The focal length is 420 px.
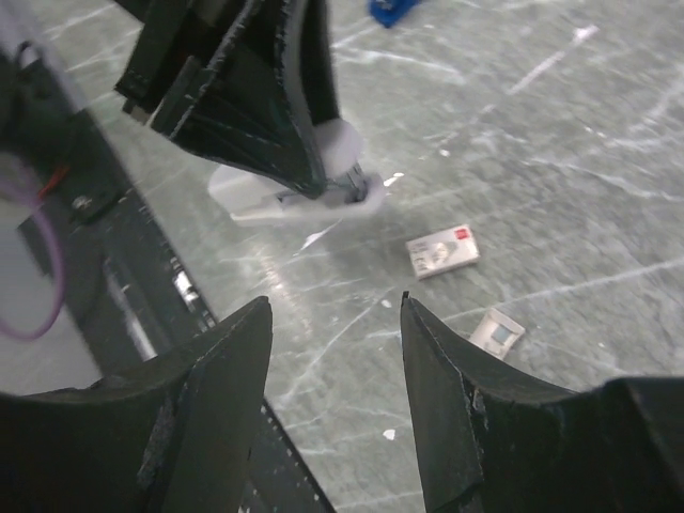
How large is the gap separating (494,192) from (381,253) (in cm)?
11.0

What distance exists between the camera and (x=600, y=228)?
340 millimetres

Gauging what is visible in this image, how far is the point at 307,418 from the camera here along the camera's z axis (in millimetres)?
356

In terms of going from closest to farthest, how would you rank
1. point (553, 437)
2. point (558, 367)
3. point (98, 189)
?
point (553, 437) → point (558, 367) → point (98, 189)

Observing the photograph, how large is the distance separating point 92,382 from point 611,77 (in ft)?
1.778

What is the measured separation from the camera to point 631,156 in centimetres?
34.5

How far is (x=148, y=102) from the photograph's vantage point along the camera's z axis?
0.166 metres

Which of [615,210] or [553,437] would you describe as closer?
[553,437]

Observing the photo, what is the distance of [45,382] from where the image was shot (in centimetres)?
40.0

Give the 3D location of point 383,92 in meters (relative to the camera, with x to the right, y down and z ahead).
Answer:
(0.031, -0.151, 0.392)

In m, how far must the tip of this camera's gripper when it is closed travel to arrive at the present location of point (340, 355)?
0.221

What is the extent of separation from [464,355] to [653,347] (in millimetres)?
313

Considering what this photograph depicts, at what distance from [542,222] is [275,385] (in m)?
0.266

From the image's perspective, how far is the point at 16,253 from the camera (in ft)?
1.402

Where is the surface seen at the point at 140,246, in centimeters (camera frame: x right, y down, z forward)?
(-20.4, -0.8, 40.7)

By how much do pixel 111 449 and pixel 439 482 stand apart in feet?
0.201

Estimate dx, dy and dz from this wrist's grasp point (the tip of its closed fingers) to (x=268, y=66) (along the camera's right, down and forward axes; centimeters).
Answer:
(-2.6, -9.1, 1.3)

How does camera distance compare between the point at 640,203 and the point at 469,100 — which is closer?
the point at 640,203

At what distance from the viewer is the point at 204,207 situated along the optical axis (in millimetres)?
404

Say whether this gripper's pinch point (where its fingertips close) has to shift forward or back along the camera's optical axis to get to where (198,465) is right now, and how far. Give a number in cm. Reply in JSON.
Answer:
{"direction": "back", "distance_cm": 7.0}

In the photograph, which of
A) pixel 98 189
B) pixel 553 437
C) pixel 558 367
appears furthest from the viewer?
pixel 98 189

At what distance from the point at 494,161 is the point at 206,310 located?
289 mm

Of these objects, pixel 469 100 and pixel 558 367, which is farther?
pixel 469 100

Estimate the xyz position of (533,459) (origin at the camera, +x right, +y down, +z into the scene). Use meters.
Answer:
(0.021, 0.024, 0.048)

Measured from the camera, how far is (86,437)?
50 mm

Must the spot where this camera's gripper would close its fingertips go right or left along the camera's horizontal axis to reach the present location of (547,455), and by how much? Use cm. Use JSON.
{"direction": "right", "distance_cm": 2.6}

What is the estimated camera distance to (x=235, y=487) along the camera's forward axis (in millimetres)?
104
